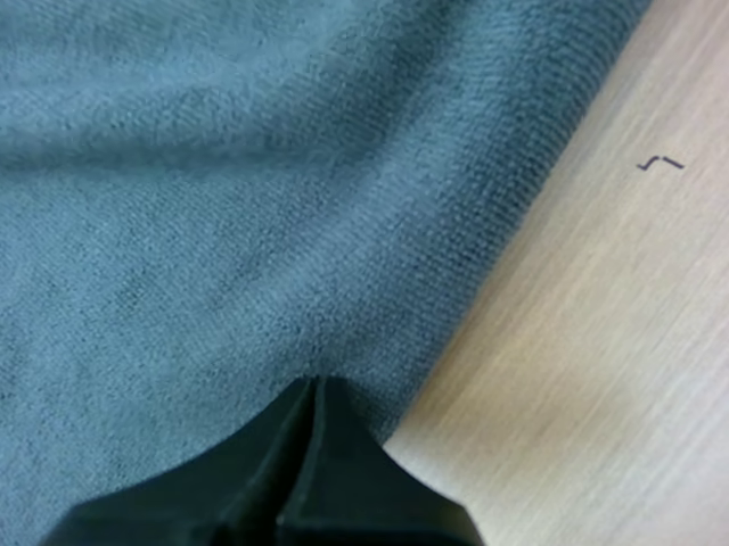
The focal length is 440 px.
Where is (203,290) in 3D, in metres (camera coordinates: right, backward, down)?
(-0.049, -0.131, 0.004)

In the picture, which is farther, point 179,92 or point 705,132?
point 179,92

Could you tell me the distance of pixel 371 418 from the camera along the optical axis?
0.113 meters

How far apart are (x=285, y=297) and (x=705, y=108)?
11.3 centimetres

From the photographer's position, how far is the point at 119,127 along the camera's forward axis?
0.130 m

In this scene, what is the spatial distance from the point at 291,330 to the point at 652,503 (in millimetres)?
99

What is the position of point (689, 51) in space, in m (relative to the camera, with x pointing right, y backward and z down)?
(0.076, -0.104, -0.054)

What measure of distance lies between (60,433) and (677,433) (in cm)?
18.0

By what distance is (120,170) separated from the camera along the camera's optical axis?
0.137 m

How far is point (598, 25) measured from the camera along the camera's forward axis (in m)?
0.098

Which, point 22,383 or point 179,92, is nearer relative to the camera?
point 179,92

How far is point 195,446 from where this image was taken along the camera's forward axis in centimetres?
12.8

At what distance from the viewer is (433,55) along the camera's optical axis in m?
0.113

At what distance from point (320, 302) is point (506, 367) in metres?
0.052

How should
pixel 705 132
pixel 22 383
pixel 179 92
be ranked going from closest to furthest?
1. pixel 705 132
2. pixel 179 92
3. pixel 22 383

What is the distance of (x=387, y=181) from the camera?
11.4cm

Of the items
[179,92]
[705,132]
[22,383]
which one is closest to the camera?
[705,132]

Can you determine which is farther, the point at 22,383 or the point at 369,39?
the point at 22,383

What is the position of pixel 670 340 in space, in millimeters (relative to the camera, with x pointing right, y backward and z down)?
(73, -106, 15)

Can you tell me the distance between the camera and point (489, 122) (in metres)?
0.102

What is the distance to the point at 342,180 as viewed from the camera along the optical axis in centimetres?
12.0

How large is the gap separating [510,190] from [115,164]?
0.118 metres

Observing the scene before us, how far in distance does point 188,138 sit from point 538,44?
0.095 metres
